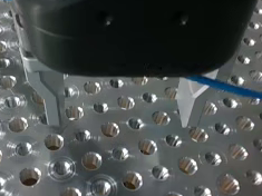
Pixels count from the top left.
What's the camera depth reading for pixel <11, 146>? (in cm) Roughly 15 cm from the viewpoint.
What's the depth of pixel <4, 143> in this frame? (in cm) It's roughly 15 cm from the lens.
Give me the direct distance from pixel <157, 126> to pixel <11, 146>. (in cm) roughly 7 cm
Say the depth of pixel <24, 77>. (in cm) I'd say 18 cm.
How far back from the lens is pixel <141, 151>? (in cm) Close to 17 cm.
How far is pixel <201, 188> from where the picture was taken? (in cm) That's 16 cm.
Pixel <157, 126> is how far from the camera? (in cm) 17 cm, roughly.
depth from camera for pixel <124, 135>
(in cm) Roughly 17 cm.
